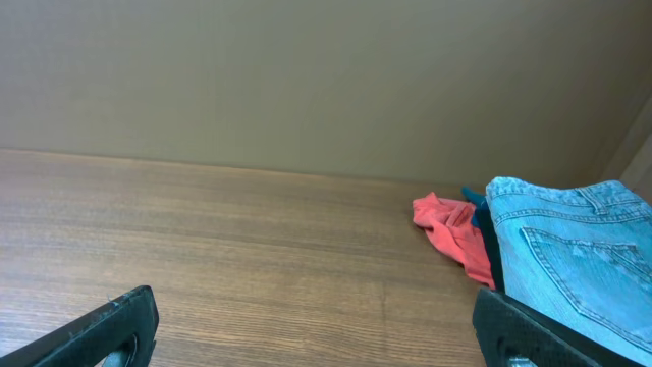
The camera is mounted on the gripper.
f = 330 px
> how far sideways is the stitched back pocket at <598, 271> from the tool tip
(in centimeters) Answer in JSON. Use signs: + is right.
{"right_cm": 28.4}
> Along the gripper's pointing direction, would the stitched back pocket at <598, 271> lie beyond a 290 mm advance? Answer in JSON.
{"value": false}
